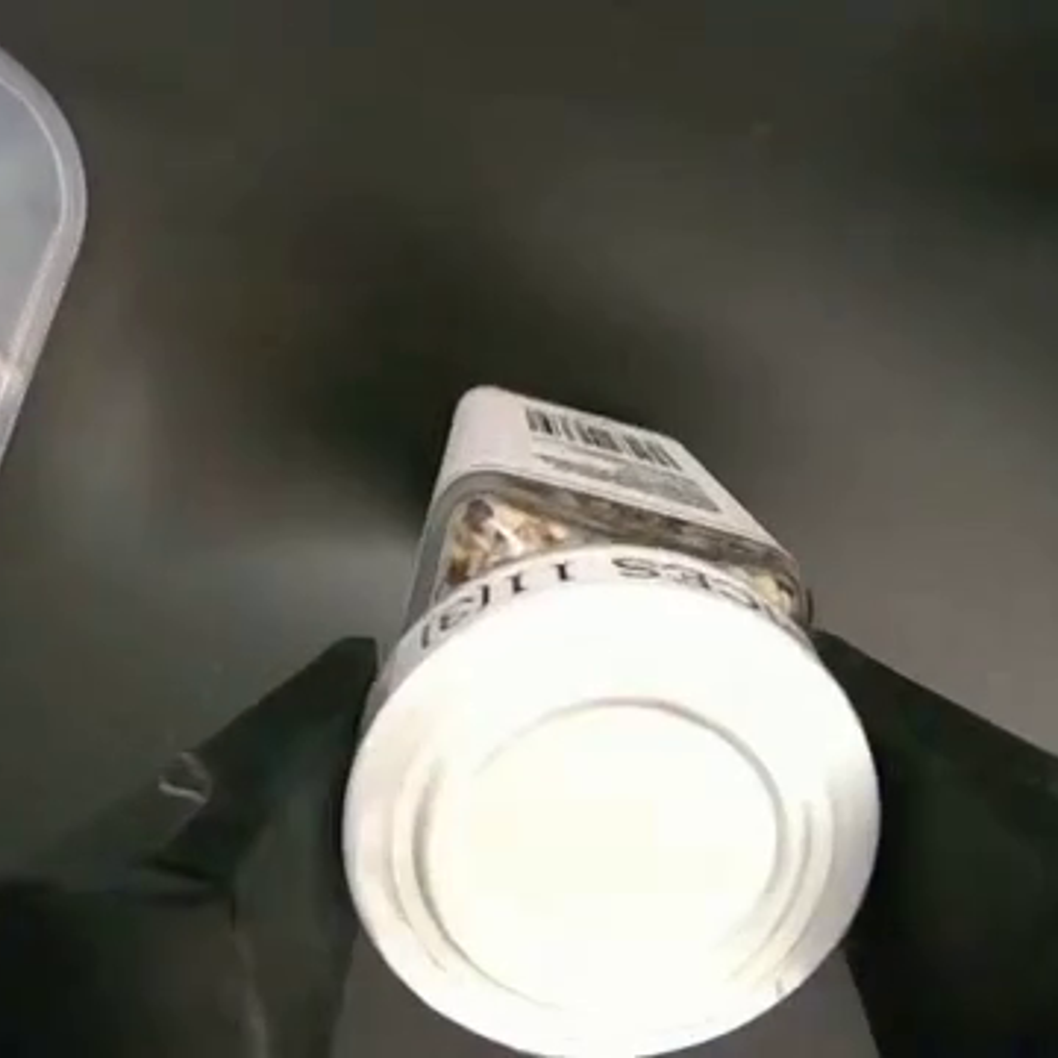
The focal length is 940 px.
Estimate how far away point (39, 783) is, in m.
0.218
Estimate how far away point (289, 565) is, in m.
0.208
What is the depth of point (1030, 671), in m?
0.224
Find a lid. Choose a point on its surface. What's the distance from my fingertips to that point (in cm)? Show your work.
Where the fingertips would meet: pixel (599, 682), depth ≈ 10.9 cm
Lid: pixel (612, 794), depth ≈ 7.8 cm
Ahead = object depth - fingertip depth = 7.8 - 10.9 = -3.1 cm
Right of the fingertips ≈ -0.2 cm
Down from the fingertips ≈ 0.4 cm
Total distance = sqrt(ahead^2 + right^2 + down^2) = sqrt((-3.1)^2 + (-0.2)^2 + 0.4^2) = 3.1 cm
